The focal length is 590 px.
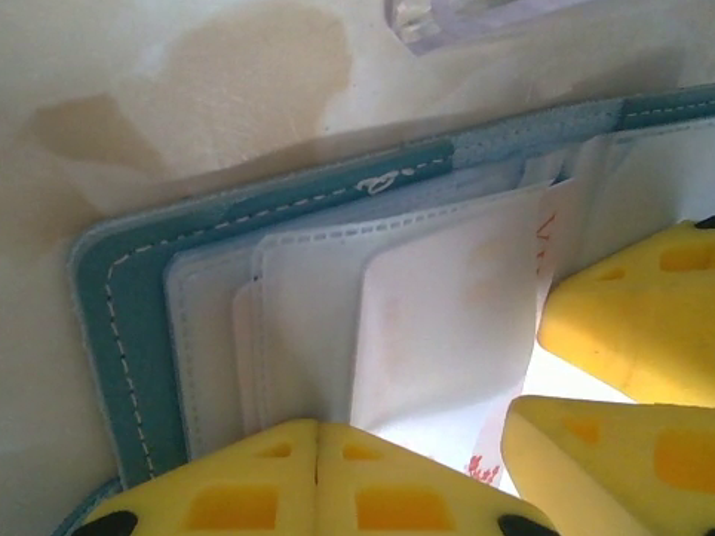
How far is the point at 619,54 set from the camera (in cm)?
11.1

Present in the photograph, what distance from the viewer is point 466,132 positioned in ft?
0.308

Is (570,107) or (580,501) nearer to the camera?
(580,501)

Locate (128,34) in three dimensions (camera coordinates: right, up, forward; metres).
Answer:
(-0.024, 0.024, 0.058)

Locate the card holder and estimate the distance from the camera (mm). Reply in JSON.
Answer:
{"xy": [129, 322], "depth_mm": 69}

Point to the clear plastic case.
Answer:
[441,5]

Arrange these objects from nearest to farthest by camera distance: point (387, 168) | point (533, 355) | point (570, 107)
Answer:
point (387, 168) → point (570, 107) → point (533, 355)

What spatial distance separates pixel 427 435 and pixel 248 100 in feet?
0.243

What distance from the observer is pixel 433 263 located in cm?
9.4

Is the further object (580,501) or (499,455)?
(499,455)

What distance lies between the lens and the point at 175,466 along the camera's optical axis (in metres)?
0.082

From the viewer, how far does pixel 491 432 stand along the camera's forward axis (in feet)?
0.426

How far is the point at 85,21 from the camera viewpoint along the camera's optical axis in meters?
0.055

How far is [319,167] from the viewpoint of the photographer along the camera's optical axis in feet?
0.264

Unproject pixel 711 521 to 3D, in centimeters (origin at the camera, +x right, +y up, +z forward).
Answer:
(4.2, -3.0, 7.3)

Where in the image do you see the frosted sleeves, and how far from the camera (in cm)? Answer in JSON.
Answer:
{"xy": [292, 293], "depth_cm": 7.9}

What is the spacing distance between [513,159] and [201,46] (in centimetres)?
5.6

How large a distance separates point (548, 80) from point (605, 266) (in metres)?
0.043

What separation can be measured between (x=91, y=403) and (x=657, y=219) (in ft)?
0.390

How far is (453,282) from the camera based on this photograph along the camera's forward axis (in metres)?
0.099
